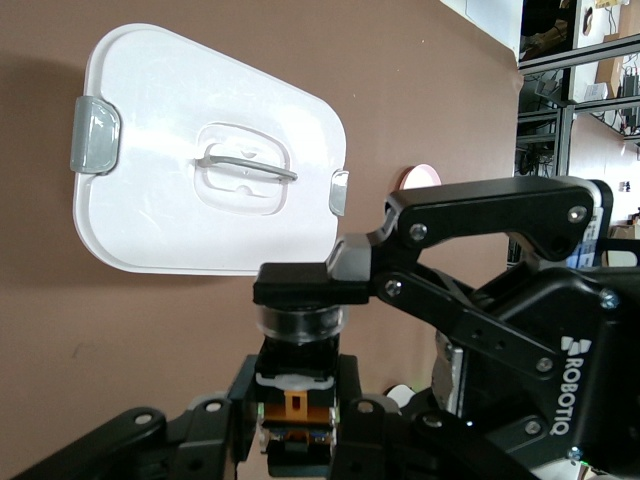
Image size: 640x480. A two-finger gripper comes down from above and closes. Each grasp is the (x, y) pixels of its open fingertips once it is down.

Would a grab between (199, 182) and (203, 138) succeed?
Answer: No

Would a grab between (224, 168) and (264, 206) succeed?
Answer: No

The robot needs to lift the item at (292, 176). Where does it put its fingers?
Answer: [[252, 181], [254, 155]]

